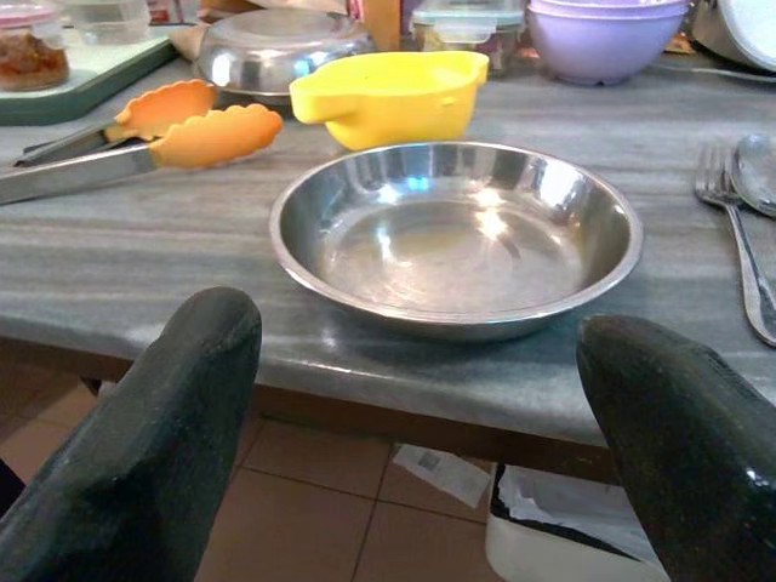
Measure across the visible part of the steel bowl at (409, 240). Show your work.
Real size ≈ 15.0 cm
Opposite edges: (272, 240), (642, 240)
Size in the image = 642 − 272 = 370 px
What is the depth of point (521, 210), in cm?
25.4
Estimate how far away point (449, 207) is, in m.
0.264
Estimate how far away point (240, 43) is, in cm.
40.5
